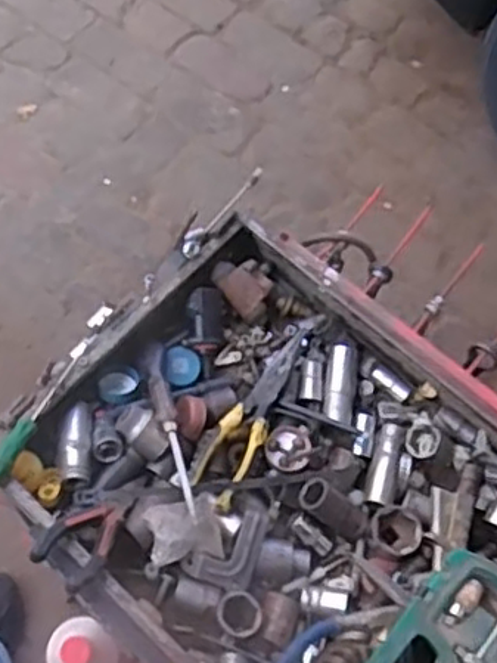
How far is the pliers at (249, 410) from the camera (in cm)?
75.3
